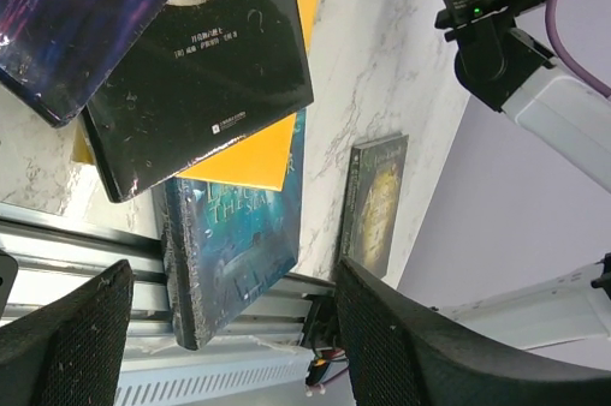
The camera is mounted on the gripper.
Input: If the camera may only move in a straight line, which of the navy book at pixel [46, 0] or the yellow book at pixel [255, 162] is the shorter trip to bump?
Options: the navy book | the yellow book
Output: the navy book
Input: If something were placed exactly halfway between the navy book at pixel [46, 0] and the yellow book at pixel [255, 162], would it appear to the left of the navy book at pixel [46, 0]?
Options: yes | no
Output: no
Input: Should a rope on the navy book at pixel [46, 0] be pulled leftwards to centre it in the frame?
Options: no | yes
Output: no
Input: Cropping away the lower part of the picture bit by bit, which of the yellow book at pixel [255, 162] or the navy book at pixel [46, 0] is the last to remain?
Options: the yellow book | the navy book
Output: the navy book
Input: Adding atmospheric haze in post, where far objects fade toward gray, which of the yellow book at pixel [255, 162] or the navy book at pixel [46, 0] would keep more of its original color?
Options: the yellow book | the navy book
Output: the navy book
